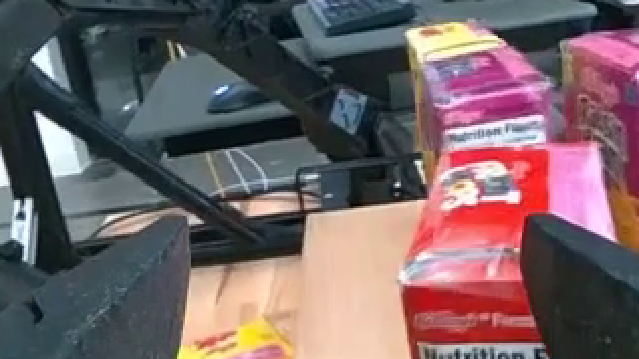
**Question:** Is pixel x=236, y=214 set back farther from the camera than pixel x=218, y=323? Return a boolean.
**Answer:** True

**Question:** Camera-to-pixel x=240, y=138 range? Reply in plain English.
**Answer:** Its depth is about 1.049 metres.

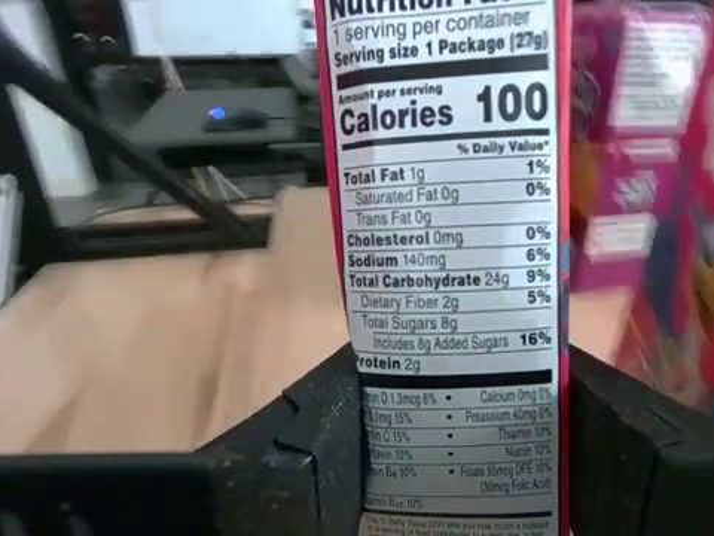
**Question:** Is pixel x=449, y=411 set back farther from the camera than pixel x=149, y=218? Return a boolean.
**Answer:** False

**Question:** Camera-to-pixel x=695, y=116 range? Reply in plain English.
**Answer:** Its depth is about 0.126 metres.

